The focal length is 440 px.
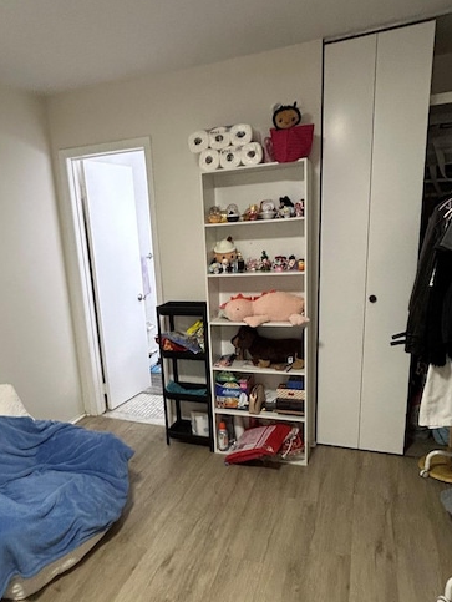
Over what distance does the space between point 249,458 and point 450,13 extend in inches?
101

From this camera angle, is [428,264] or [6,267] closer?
[428,264]

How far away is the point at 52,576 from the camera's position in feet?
5.89

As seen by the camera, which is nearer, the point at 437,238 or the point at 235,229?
the point at 437,238

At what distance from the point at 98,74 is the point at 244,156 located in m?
1.11

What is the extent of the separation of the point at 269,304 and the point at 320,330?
40cm

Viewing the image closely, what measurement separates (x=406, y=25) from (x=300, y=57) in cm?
54

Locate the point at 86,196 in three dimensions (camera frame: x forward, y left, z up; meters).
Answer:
(3.40, 1.10, 0.79)

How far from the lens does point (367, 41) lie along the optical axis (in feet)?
8.56

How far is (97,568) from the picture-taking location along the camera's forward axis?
1913 millimetres

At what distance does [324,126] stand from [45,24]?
5.13 feet

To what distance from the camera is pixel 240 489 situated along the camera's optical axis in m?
2.54

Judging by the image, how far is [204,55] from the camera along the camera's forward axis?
2.74 metres

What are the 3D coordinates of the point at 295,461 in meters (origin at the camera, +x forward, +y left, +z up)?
(2.82, -0.43, -1.03)

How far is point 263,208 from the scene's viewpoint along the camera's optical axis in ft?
9.33

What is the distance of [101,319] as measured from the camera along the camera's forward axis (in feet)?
11.6

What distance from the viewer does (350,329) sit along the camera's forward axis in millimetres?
2863

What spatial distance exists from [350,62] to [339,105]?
21 cm

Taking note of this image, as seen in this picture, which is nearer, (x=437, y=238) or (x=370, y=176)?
(x=437, y=238)

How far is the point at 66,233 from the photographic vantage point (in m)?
3.36

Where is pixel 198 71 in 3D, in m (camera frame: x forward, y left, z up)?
(2.92, 0.20, 1.42)
